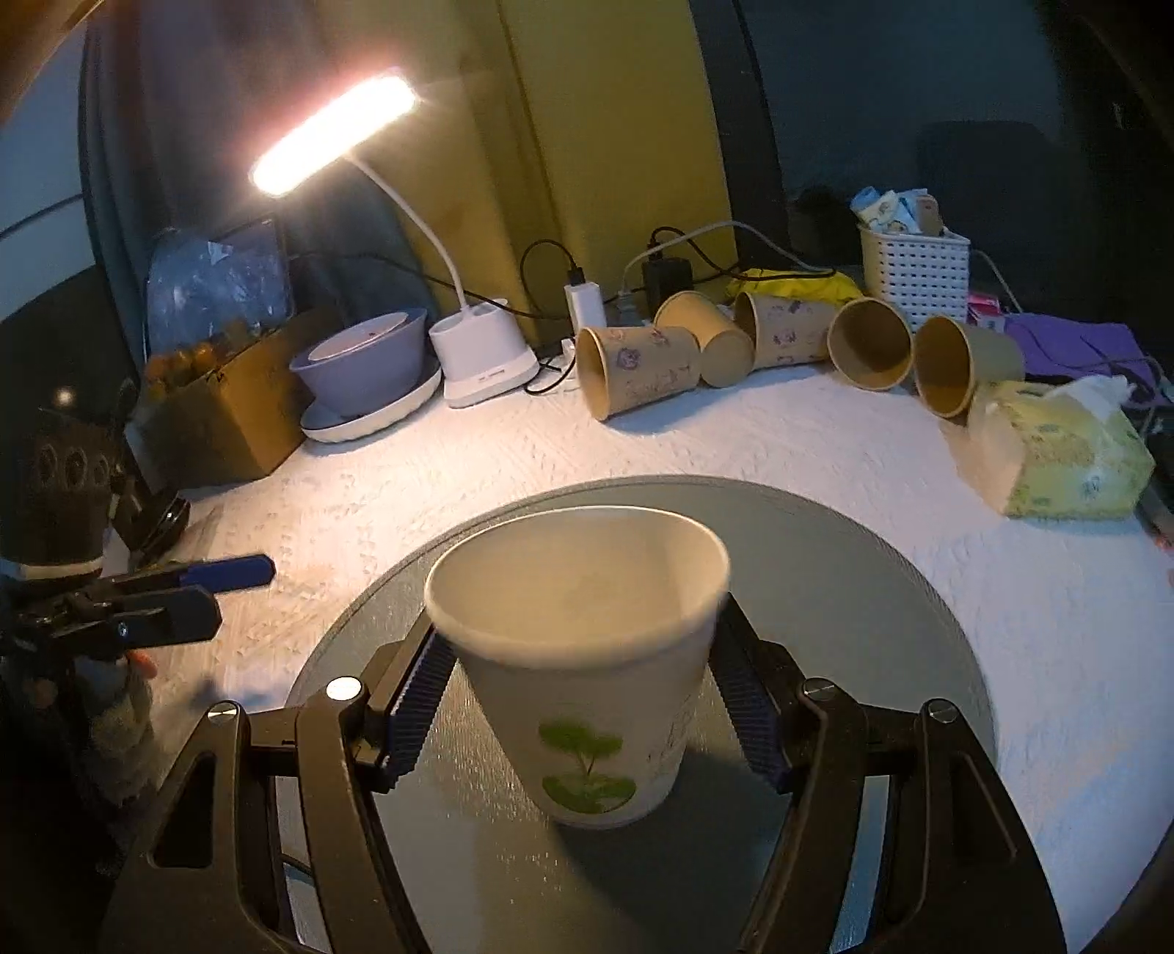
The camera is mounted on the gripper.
* **the cup at (629, 369) width (real):** 0.058 metres
* **Distance (the cup at (629, 369), the white slatted basket at (919, 273)):** 0.284 metres
* **camera depth of the white slatted basket:** 0.285 metres
* **the cup at (629, 369) observed depth:** 0.311 metres
* **the desk lamp at (483, 352) depth value:** 0.452 metres
